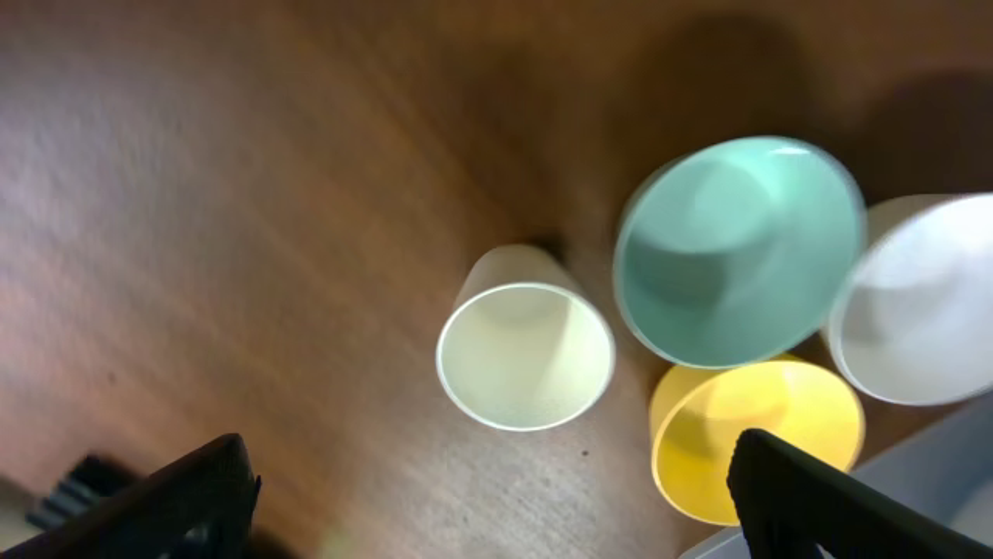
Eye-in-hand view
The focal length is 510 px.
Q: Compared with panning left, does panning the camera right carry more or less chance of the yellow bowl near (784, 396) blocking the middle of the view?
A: More.
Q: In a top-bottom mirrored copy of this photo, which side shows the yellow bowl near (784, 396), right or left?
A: Right.
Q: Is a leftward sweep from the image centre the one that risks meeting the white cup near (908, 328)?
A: No.
